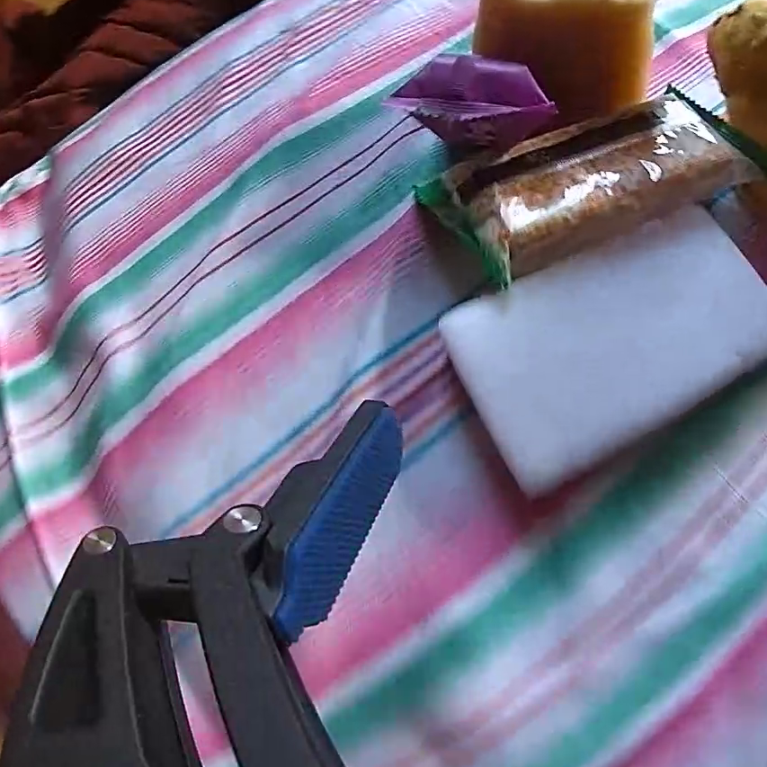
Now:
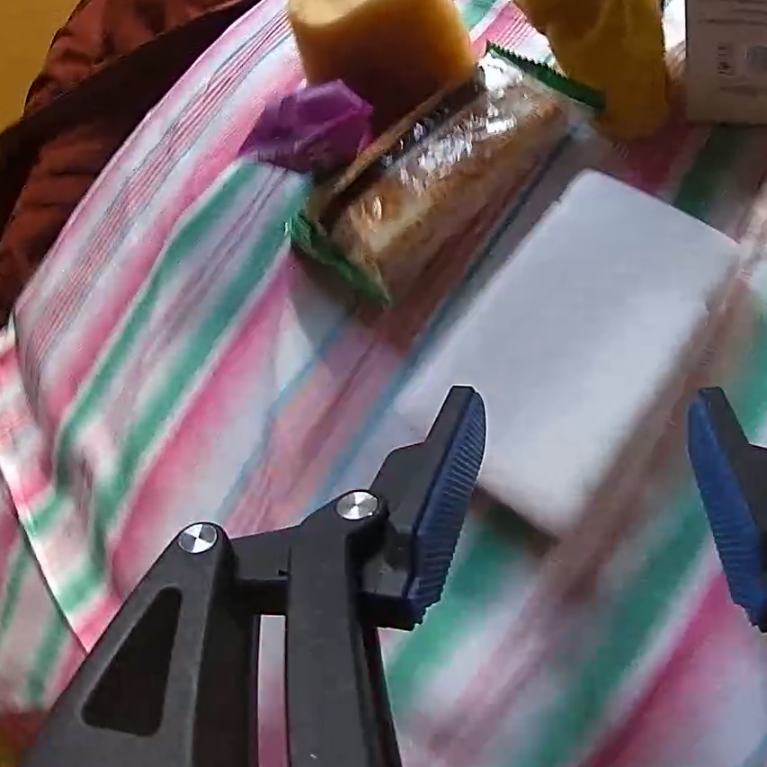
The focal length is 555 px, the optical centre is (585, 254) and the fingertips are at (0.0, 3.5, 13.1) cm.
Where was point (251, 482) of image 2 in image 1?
[307, 437]
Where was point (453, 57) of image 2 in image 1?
[632, 78]
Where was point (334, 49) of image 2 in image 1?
[522, 27]
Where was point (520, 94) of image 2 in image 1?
[693, 139]
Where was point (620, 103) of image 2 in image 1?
out of view
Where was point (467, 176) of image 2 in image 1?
[628, 194]
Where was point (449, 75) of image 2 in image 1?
[620, 93]
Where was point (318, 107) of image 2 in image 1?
[498, 84]
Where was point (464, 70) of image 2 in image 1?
[638, 94]
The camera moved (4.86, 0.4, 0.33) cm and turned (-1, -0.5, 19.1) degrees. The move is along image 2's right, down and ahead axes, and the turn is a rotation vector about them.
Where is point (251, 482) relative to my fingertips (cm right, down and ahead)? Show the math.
In image 1: (307, 437)
Lens distortion: too large to triangulate
Depth by eye ≈ 15.1 cm
Right of the camera ≈ -11.3 cm
Down from the camera ≈ 7.7 cm
Offset = (right, down, depth) - fingertips = (-11.3, 7.7, 15.1) - (0.0, 3.5, 13.1) = (-11.3, 4.2, 2.0) cm
If I closed now, would that point be between the fingertips? no
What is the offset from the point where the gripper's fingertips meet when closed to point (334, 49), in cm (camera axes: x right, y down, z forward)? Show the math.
In image 1: (522, 27)
Lens distortion: too large to triangulate
Depth by eye ≈ 18.5 cm
Right of the camera ≈ -9.5 cm
Down from the camera ≈ -7.8 cm
Offset = (right, down, depth) - fingertips = (-9.5, -7.8, 18.5) - (0.0, 3.5, 13.1) = (-9.5, -11.3, 5.4) cm
If I closed now, would that point be between the fingertips? no
